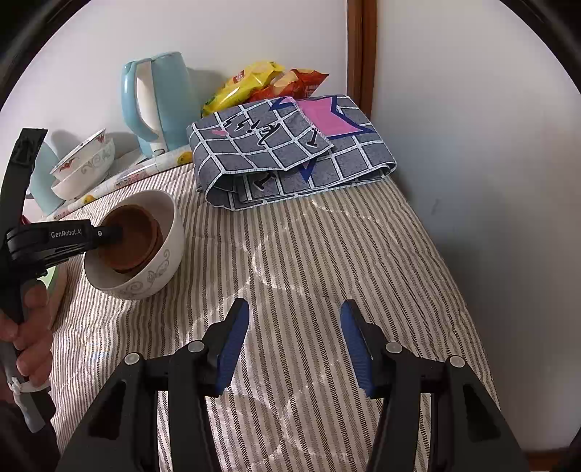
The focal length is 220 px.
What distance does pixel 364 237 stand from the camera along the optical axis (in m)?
0.230

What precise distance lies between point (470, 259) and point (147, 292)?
43.0cm

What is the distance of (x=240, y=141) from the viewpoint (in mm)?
273

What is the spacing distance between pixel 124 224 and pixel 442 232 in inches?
18.71

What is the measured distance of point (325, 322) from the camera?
0.180 metres

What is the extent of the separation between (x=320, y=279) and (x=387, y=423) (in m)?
0.162

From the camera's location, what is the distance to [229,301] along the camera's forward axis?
0.637 ft

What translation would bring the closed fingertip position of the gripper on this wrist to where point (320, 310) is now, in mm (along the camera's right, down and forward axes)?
(21, 18, 57)

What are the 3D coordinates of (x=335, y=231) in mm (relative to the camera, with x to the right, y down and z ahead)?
(43, -17, 235)

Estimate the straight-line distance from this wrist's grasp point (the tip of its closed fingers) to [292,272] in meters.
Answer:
0.082

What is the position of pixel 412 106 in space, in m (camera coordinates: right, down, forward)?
(0.220, -0.264, 0.316)

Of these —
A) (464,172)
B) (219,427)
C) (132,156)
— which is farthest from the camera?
(132,156)

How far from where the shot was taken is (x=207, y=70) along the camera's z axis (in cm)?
35.3

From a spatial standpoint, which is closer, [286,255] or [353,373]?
[353,373]

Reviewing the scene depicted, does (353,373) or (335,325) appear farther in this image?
(335,325)

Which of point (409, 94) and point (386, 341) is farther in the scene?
point (409, 94)

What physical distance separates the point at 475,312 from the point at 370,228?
25.4cm

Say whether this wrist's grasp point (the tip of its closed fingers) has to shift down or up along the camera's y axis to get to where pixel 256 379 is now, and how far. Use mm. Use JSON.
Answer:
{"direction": "down", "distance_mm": 68}

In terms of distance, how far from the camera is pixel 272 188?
10.47 inches

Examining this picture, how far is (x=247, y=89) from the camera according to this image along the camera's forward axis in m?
0.327

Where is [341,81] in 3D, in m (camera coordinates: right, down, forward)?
(0.117, -0.418, 0.440)

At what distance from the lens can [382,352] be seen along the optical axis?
7.3 centimetres

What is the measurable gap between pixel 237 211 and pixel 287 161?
0.286 ft

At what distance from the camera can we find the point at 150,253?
0.596ft

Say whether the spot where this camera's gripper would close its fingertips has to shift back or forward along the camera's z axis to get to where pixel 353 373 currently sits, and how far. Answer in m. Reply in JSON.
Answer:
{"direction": "forward", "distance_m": 0.024}

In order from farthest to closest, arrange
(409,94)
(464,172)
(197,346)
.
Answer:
1. (409,94)
2. (464,172)
3. (197,346)

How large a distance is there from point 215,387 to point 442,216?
0.412 metres
